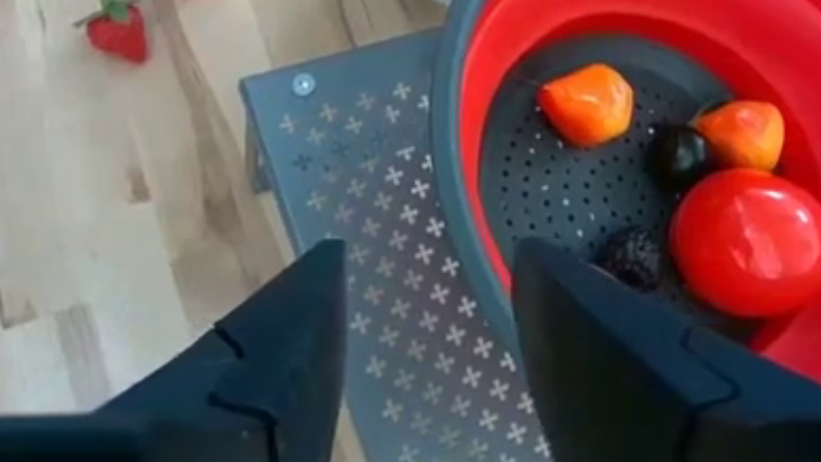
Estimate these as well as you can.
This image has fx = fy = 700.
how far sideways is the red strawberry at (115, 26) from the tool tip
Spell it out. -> Left: six inches.
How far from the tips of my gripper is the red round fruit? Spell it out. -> Seven inches.
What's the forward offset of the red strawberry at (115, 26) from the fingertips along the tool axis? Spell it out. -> Eleven inches.
